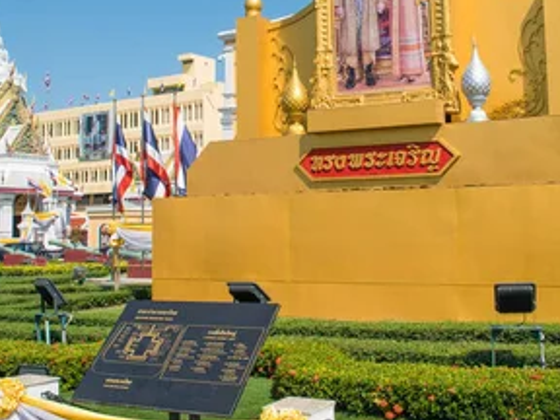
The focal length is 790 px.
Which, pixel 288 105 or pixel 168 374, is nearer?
pixel 168 374

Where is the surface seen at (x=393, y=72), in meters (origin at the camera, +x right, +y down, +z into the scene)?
(2.43, -2.93, 16.56)

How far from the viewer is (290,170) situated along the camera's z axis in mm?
17314

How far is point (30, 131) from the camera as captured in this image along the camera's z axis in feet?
200

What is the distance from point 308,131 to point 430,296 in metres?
4.47

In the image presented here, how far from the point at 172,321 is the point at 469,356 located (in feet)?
16.5

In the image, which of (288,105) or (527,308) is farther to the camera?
(288,105)

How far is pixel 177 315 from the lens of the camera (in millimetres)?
8479

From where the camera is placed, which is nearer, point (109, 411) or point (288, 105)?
point (109, 411)

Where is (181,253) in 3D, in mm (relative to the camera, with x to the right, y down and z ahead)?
(-2201, 973, 18300)

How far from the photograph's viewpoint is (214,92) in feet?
253

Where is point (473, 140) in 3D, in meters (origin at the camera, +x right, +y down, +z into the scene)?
(3.80, -1.35, 15.15)

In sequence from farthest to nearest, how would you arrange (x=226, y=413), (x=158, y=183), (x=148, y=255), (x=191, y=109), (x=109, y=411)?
(x=191, y=109) → (x=148, y=255) → (x=158, y=183) → (x=109, y=411) → (x=226, y=413)

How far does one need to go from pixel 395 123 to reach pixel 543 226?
365 cm

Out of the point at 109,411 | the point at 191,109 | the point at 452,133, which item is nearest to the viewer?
the point at 109,411

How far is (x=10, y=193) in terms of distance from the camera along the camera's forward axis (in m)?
57.1

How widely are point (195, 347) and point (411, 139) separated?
906 centimetres

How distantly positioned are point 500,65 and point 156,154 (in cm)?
1546

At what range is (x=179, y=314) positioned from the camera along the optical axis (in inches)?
334

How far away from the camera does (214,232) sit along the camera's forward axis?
17860 mm

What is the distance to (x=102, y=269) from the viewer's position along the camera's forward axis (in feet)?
126

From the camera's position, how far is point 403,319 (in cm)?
1546

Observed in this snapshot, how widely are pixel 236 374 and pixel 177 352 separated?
2.73ft
